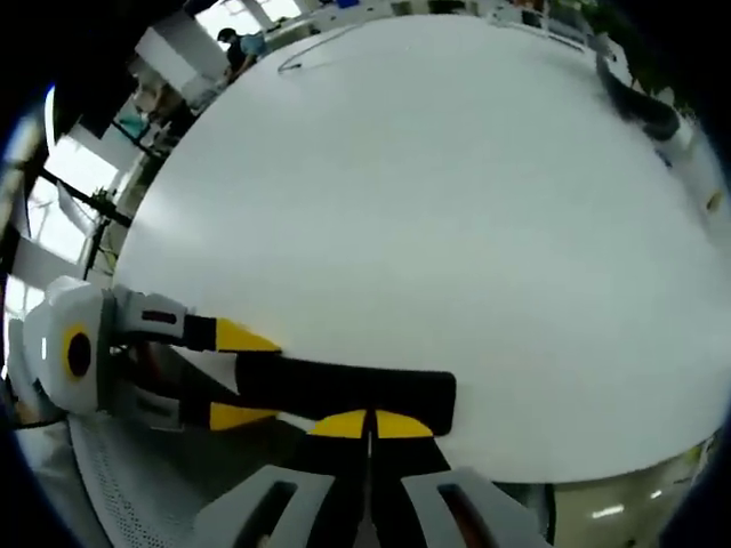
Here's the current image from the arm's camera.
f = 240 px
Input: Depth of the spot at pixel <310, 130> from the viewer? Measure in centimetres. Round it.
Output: That's 24 cm.
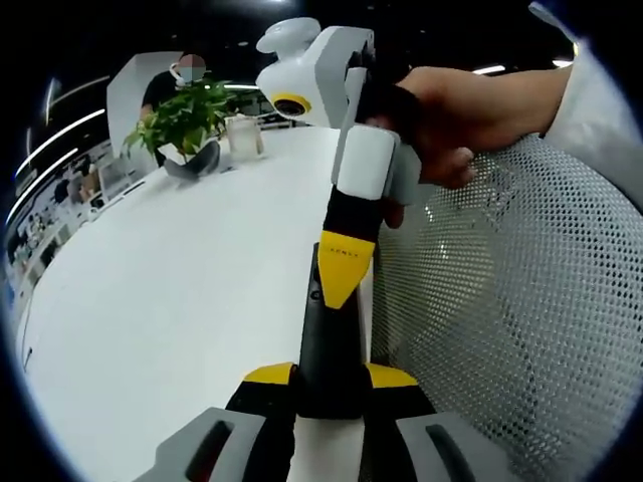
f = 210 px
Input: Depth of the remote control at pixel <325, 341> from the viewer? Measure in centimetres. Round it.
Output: That's 11 cm.
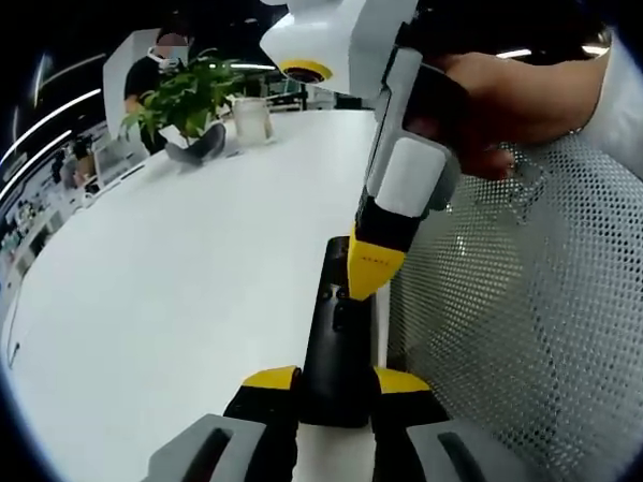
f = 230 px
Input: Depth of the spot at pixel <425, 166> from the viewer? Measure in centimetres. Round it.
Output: That's 8 cm.
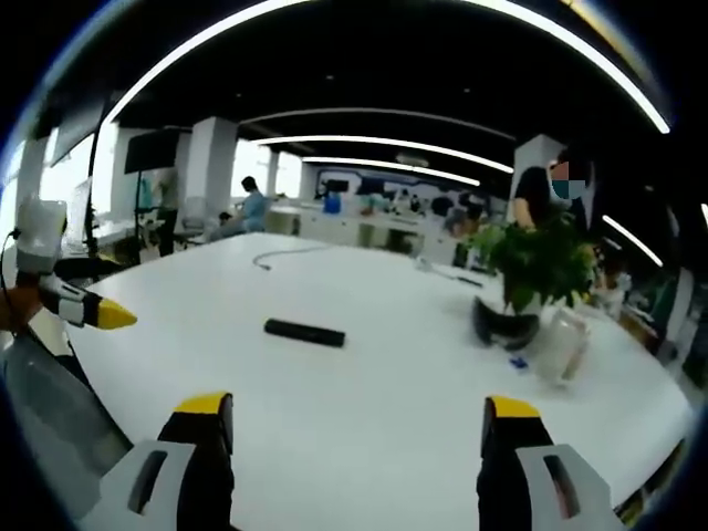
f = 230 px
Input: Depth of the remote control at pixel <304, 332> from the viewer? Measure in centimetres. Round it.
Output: That's 40 cm.
